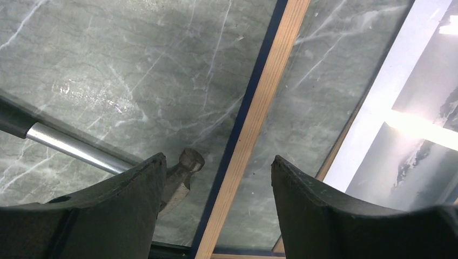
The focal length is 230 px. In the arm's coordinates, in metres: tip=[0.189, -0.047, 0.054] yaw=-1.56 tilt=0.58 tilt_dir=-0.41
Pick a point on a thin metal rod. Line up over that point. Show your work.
Thin metal rod: at (42, 134)
Spot straight below the gripper: (205, 131)
Offset right in the image: about -0.112 m
Offset up in the image: about 0.011 m
Image right, in the arm's axes = (cos(yaw), sin(yaw)) = (cos(-1.56), sin(-1.56)) = (0.011, -1.000)
Image up, in the arm's axes = (-sin(yaw), cos(yaw)) = (1.000, 0.011)
Move = offset right * image right + offset up * image up = -0.112 * (0.011, -1.000) + 0.011 * (1.000, 0.011) = (0.010, 0.112) m
New position = tip + move = (0.189, -0.047) + (0.010, 0.112) = (0.199, 0.065) m
Length of the move = sqrt(0.010^2 + 0.112^2) = 0.112 m
Lined up already (within 0.02 m)? 0.112 >= 0.02, so no
